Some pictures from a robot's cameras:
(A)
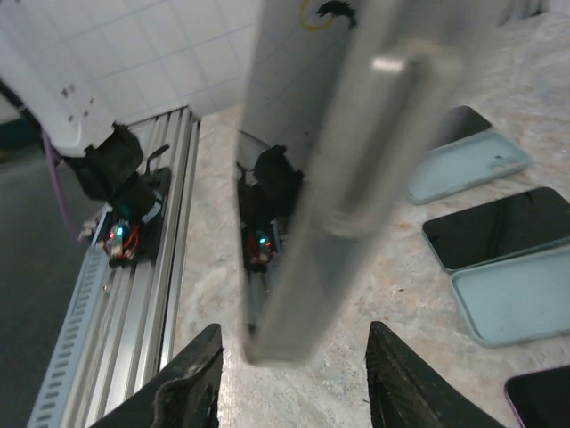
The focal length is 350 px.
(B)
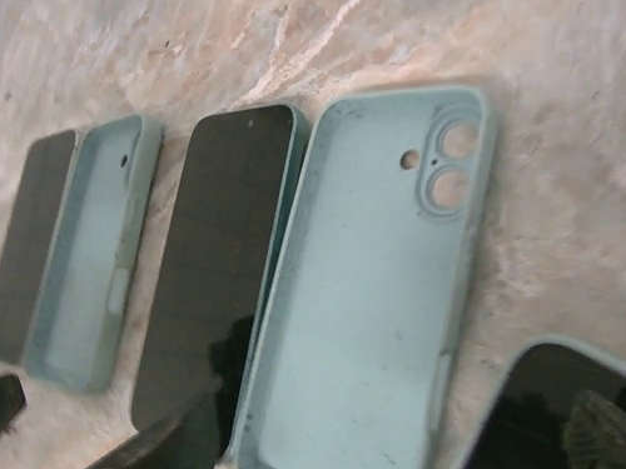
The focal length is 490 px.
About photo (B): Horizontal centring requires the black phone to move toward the right.
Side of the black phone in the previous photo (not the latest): right.
